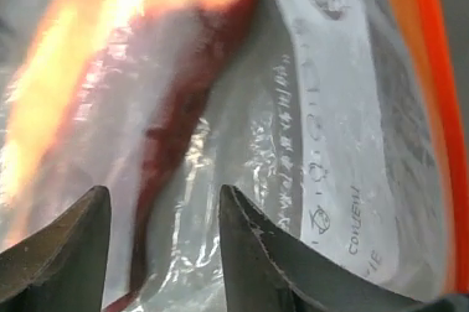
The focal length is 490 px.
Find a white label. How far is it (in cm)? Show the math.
Location: (348, 224)
Edges: (298, 82), (375, 74)
Size in the image = sqrt((375 - 298)^2 + (82 - 74)^2) = 77 px
True size ≈ 2.6 cm
Depth = focal length * true size / size in the image = 490 * 2.6 / 77 = 16.5 cm
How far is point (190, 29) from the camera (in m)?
0.193
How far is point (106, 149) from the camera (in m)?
0.219
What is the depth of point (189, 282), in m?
0.231
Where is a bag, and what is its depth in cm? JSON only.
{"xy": [218, 0], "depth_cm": 18.5}
